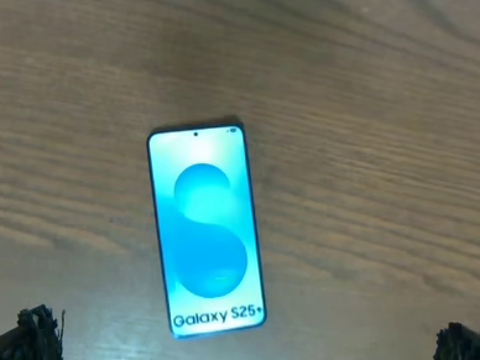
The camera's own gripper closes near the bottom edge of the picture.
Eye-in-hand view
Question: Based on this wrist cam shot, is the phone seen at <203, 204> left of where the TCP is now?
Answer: Yes.

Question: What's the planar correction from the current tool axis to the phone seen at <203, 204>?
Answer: 1.3 inches to the left, 2.4 inches down.

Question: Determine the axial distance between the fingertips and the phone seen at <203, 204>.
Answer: 8.1 inches.

